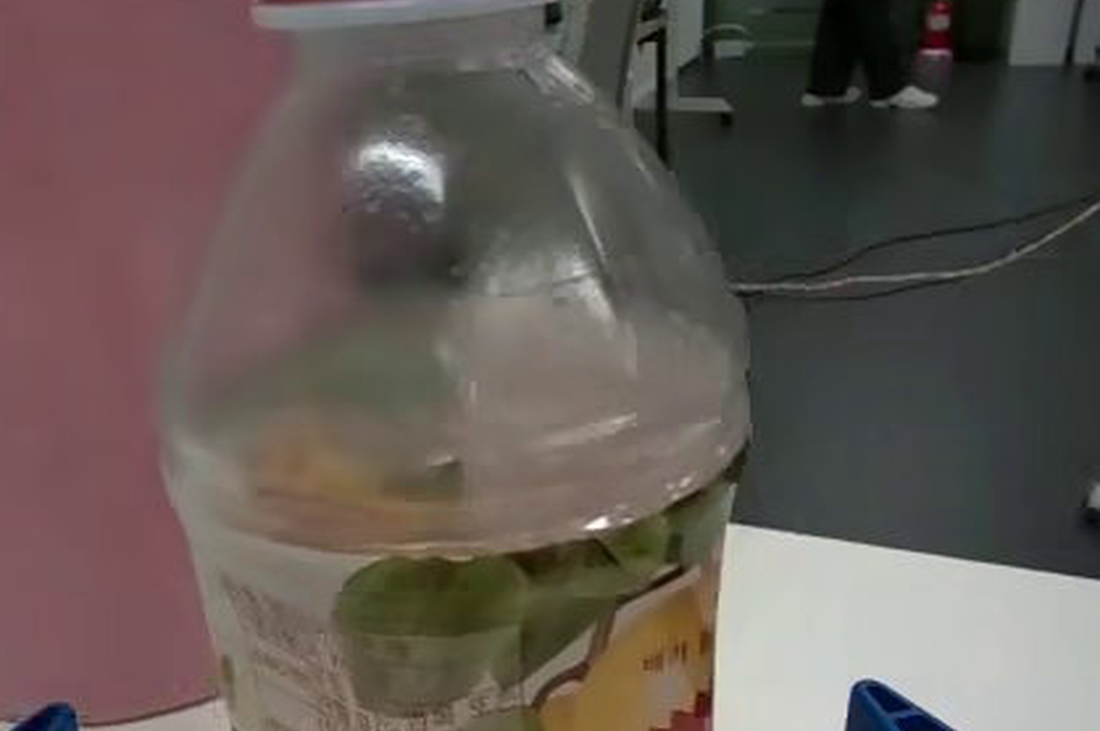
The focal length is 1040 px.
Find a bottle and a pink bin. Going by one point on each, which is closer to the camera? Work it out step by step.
Bottle: pixel (456, 437), depth ~ 9.6 cm
Pink bin: pixel (48, 64), depth ~ 20.5 cm
Depths: 9.6 < 20.5
Closer to the camera: bottle
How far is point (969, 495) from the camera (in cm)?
184.4
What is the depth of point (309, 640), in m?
0.105
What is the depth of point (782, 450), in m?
2.029
